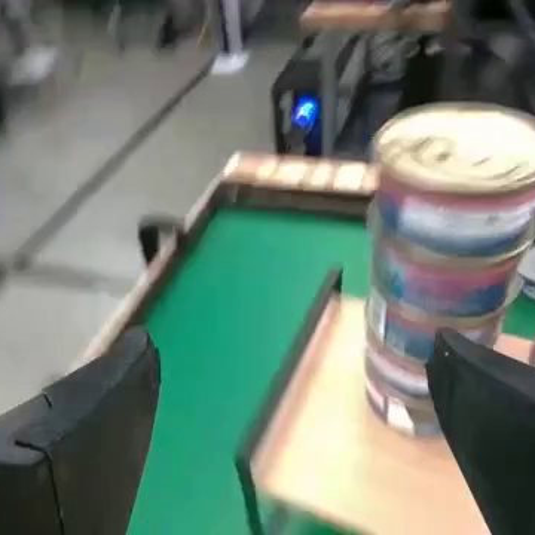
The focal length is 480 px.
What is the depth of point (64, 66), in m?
4.688
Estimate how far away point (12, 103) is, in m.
4.104
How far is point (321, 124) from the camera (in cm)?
233.0
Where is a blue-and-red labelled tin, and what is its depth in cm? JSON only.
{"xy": [454, 287], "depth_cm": 24.1}
